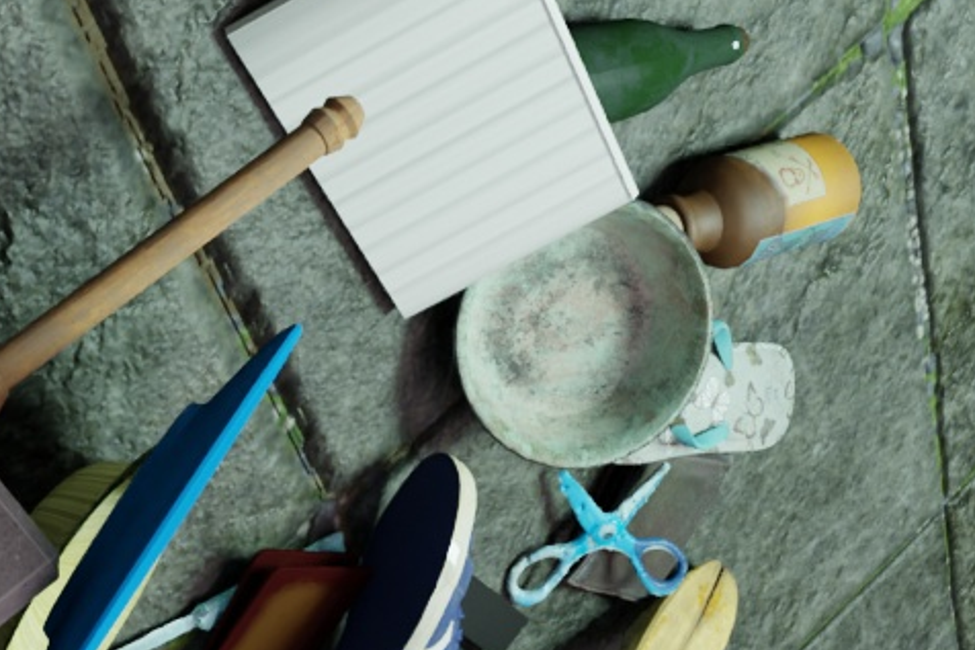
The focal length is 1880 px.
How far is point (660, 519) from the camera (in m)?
1.253
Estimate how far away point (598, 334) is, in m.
1.056
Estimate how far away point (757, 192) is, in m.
1.105
